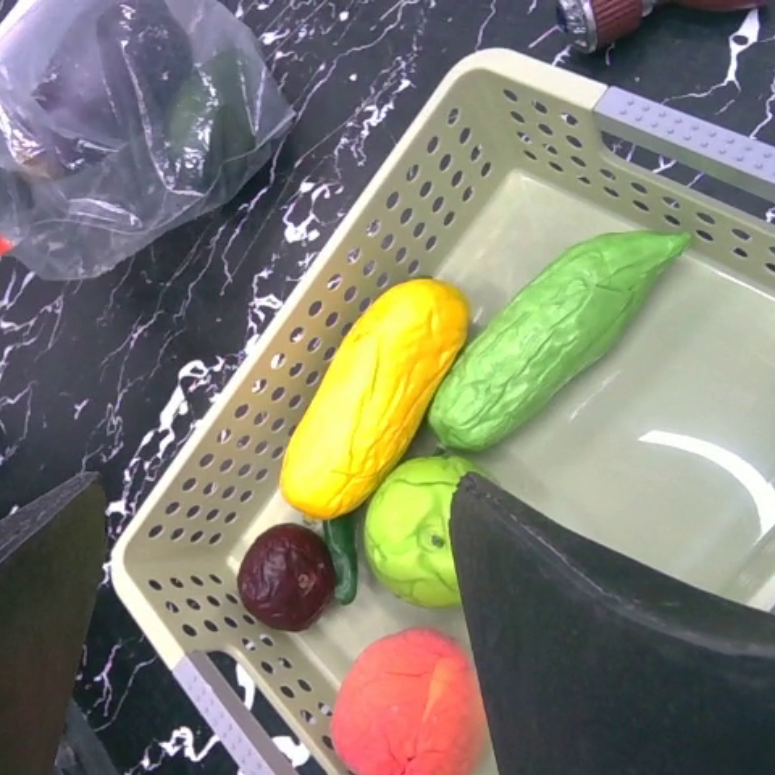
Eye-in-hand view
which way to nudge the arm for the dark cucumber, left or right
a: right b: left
a
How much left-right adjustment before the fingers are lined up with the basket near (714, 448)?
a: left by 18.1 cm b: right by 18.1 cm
b
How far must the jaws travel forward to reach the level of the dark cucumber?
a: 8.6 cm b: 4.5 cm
a
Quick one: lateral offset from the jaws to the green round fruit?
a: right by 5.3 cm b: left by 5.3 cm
a
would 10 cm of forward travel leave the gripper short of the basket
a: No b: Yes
a
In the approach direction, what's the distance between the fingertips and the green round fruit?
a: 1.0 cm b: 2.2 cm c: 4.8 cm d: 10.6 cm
c
